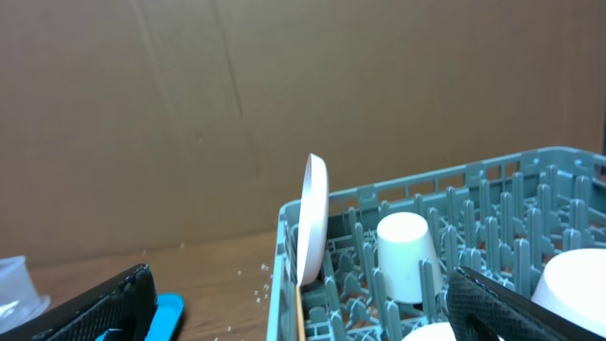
the white bowl @ column 314, row 195 L/R = right
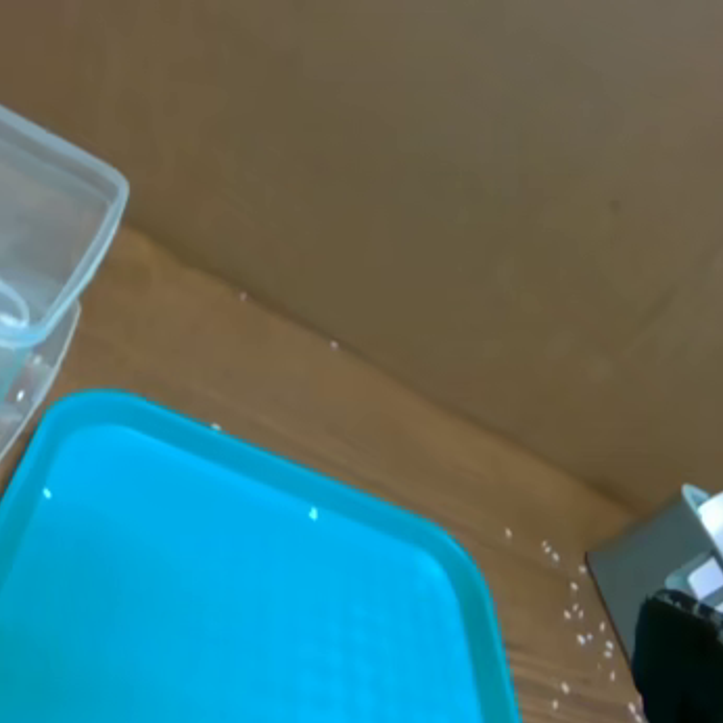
the teal tray @ column 237, row 609 L/R = left
